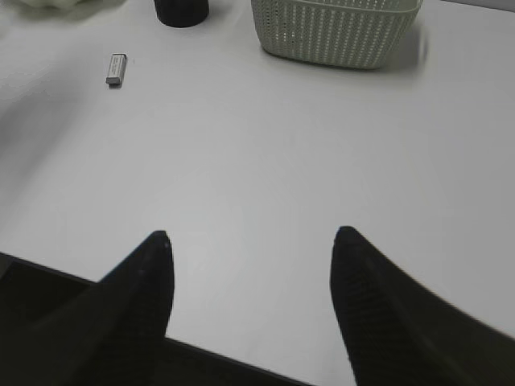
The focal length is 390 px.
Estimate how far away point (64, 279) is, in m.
0.352
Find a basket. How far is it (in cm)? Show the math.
Position in the image: (355, 34)
Endpoints: (257, 34), (404, 34)
Apparent span = 404 - 257 = 147 px
True span ≈ 17.8 cm
Depth = focal length × true span / apparent span = 390 × 17.8 / 147 = 47.2 cm
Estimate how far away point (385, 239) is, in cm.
37.3
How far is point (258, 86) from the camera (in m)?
0.497
